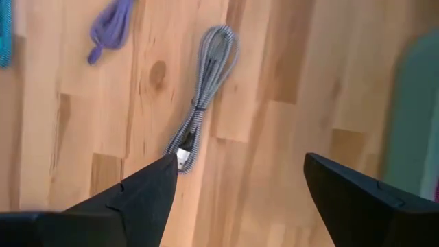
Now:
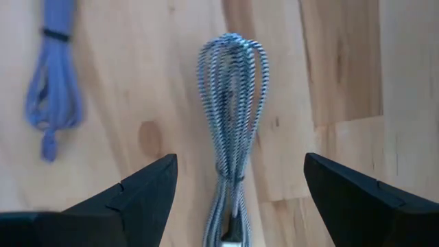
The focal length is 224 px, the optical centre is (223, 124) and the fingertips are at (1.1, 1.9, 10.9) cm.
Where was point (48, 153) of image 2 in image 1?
[91, 59]
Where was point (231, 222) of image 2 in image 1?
[188, 136]
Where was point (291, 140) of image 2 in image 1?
[240, 103]
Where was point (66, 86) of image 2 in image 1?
[122, 22]
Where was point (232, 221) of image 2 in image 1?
[189, 135]
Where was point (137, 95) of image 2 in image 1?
[160, 44]
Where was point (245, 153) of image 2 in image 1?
[211, 97]
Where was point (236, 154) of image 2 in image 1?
[206, 94]
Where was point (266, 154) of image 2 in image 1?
[223, 106]
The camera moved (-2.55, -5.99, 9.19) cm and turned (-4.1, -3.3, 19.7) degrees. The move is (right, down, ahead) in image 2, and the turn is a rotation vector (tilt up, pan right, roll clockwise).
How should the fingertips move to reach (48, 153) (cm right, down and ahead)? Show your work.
Match in image 1: (91, 59)
Lens distortion: small
With the camera's turn undone = (91, 59) rotated by (4.1, 3.3, -19.7) degrees = (89, 90)
Shift in y = 90 - 153 = -63 px
Pixels from centre = 90 - 124 = -34 px
Depth = (focal length * move down - pixels from centre * move ahead) / shift = (224 * (-5.99) - (-34) * 9.19) / (-63) = (-1341.76 - (-312.46)) / (-63) = -1029.3 / (-63) = 16.3 cm
Right of the camera ≈ -12.9 cm
Down from the camera ≈ 2.1 cm
Offset = (right, down, depth) - fingertips = (-12.9, 2.1, 16.3) - (1.1, 1.9, 10.9) = (-14.0, 0.2, 5.4) cm
Between the fingers? no
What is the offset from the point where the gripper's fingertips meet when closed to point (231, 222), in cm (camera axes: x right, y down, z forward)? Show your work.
Match in image 1: (188, 136)
Lens distortion: small
With the camera's turn undone = (188, 136) rotated by (4.1, 3.3, -19.7) degrees = (204, 129)
Shift in y = 129 - 222 = -93 px
Pixels from centre = 129 - 124 = 5 px
Depth = (focal length * move down - pixels from centre * move ahead) / shift = (224 * (-5.99) - 5 * 9.19) / (-93) = (-1341.76 - 45.95) / (-93) = -1387.71 / (-93) = 14.9 cm
Right of the camera = (x - centre x) * depth / focal length = (231 - 223) * 14.9 / 224 = 0.5 cm
Down from the camera = (y - centre y) * depth / focal length = (222 - 124) * 14.9 / 224 = 6.5 cm
Offset = (right, down, depth) - fingertips = (0.5, 6.5, 14.9) - (1.1, 1.9, 10.9) = (-0.6, 4.6, 4.0) cm
Between the fingers? no
